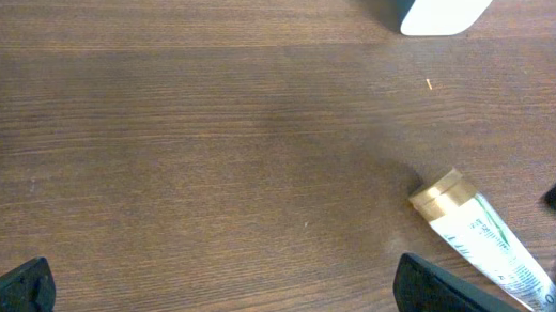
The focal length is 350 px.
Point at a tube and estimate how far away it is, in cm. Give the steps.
Location: (459, 214)
Edge pixels: (477, 268), (511, 233)
Size in the image = √((511 - 477)² + (268 - 233)²) = 49 px
Actual size ≈ 4.0 cm
Depth = focal length · actual size / size in the image = 350 · 4.0 / 49 = 28.6 cm
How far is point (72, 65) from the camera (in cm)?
34.8
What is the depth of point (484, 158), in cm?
35.5
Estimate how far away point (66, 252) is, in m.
0.285
